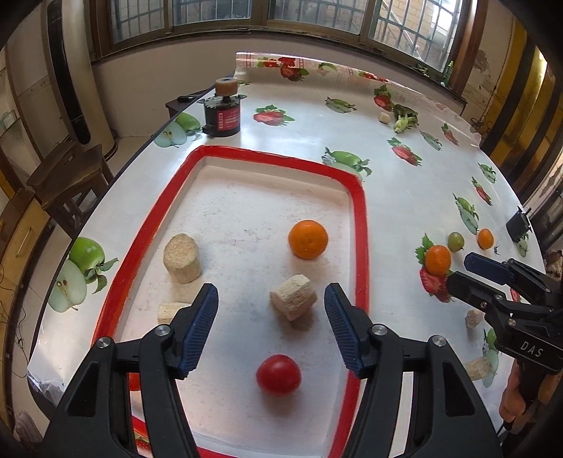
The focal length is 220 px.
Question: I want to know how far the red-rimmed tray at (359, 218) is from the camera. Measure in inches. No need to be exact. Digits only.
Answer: 8

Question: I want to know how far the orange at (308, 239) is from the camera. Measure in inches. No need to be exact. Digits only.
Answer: 7

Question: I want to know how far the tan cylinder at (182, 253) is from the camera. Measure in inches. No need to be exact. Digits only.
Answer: 7

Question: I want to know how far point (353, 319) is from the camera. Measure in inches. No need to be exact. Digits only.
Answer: 3

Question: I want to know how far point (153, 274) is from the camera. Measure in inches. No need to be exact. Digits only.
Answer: 7

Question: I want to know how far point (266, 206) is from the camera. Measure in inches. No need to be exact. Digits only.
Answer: 9

